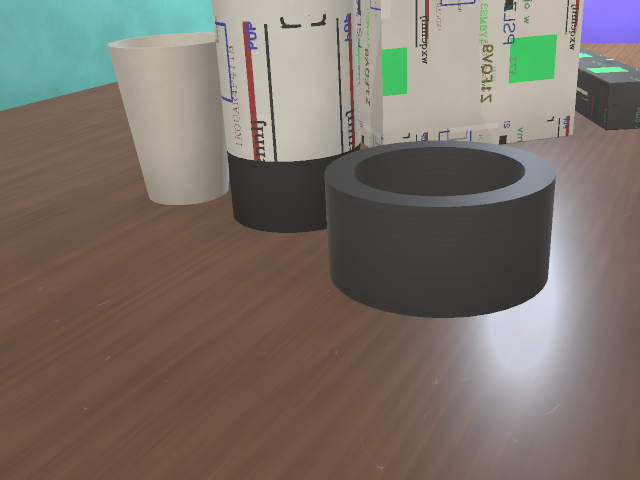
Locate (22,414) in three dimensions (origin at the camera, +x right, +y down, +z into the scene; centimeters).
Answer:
(-10.1, 5.9, 24.6)

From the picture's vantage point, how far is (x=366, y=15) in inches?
19.95

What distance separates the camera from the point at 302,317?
0.986 ft

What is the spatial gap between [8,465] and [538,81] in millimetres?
437

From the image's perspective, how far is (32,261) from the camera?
37.2 cm

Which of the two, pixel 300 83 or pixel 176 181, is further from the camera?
pixel 176 181

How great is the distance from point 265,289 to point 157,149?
0.476 ft

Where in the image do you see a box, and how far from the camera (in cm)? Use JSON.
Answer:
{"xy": [608, 92], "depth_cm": 54.9}

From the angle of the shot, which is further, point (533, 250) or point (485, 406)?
point (533, 250)

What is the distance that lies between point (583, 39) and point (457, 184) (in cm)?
75.9

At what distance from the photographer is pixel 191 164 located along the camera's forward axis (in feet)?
1.418

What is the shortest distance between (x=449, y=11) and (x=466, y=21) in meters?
0.015

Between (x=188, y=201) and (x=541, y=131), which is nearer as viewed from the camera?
(x=188, y=201)

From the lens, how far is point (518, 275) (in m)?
0.295

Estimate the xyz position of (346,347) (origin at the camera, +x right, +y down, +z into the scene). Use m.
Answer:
(0.010, 0.041, 0.276)

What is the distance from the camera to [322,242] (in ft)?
1.233

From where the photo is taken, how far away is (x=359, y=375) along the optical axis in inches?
10.15

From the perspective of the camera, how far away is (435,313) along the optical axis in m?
0.294
